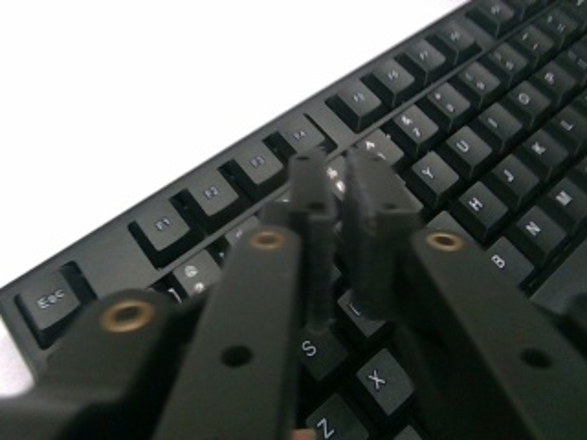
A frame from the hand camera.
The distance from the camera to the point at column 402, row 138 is 14.7 cm.
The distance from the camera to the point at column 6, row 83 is 17.3 cm.
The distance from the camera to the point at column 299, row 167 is 9.6 cm.
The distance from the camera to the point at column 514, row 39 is 16.8 cm.
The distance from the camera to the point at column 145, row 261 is 12.6 cm.
